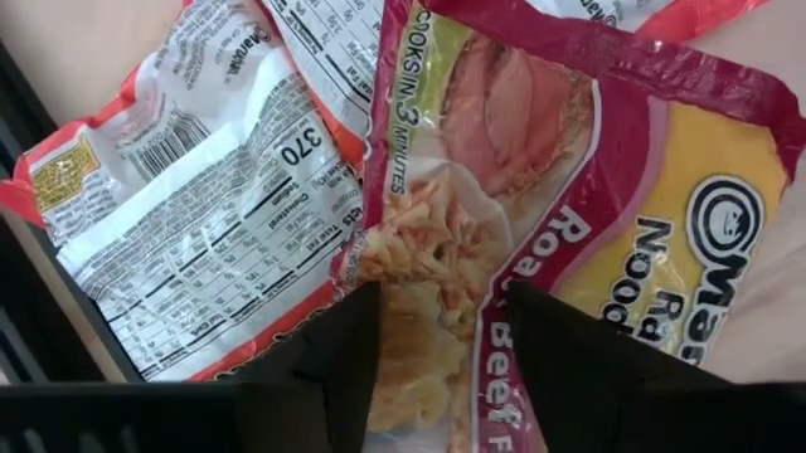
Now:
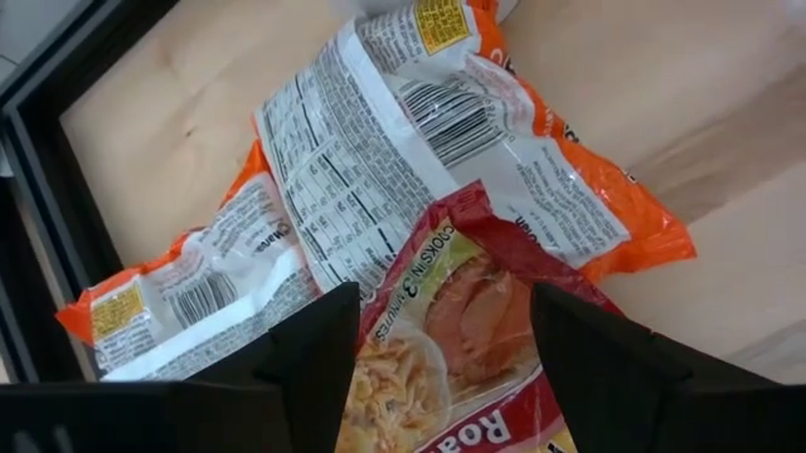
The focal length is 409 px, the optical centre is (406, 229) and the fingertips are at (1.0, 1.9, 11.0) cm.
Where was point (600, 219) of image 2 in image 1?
out of view
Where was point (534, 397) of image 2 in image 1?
[601, 172]
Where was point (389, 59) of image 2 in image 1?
out of view
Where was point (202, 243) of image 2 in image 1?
[159, 71]
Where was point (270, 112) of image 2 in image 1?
out of view
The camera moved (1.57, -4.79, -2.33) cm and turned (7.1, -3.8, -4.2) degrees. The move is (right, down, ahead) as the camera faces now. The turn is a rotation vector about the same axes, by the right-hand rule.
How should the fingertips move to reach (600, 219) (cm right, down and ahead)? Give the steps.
Same point in image 1: out of view, so can't triangulate
Depth ≈ 12.7 cm
Right of the camera = (x - centre x) × depth / focal length = (600 - 406) × 12.7 / 409 = 6.0 cm
Down from the camera = (y - centre y) × depth / focal length = (219 - 229) × 12.7 / 409 = -0.3 cm
From the fingertips = (right, down, depth) - fingertips = (6.0, -0.3, 12.7) - (1.0, 1.9, 11.0) = (5.0, -2.2, 1.7) cm
Between the fingers? no
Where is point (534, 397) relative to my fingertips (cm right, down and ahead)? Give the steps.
Same point in image 1: (601, 172)
Lens distortion: small
With the camera's turn undone = (601, 172) rotated by (-7.1, 3.8, 4.2) degrees = (636, 238)
Shift in y = 238 - 397 = -159 px
Pixels from centre = 238 - 229 = 9 px
Depth = (focal length × move down - pixels from centre × move ahead) / shift = (409 × (-4.79) - 9 × (-2.33)) / (-159) = (-1959.11 - (-20.97)) / (-159) = -1938.14 / (-159) = 12.2 cm
Right of the camera = (x - centre x) × depth / focal length = (534 - 406) × 12.2 / 409 = 3.8 cm
Down from the camera = (y - centre y) × depth / focal length = (397 - 229) × 12.2 / 409 = 5.0 cm
From the fingertips = (right, down, depth) - fingertips = (3.8, 5.0, 12.2) - (1.0, 1.9, 11.0) = (2.8, 3.1, 1.2) cm
Between the fingers? no
